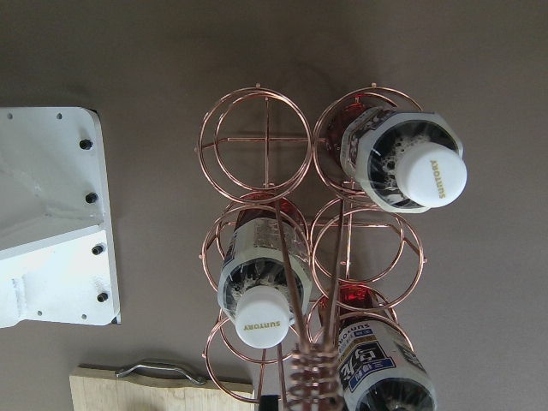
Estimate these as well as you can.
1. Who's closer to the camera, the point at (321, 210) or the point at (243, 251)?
The point at (243, 251) is nearer the lens.
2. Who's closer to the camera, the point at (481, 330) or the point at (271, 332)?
The point at (271, 332) is nearer the lens.
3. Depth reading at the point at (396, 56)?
Depth: 38 cm.
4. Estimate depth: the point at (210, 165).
About 44 cm from the camera.
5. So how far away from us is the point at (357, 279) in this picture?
Somewhere near 44 cm.
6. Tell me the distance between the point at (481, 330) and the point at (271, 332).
About 32 cm, straight-line.
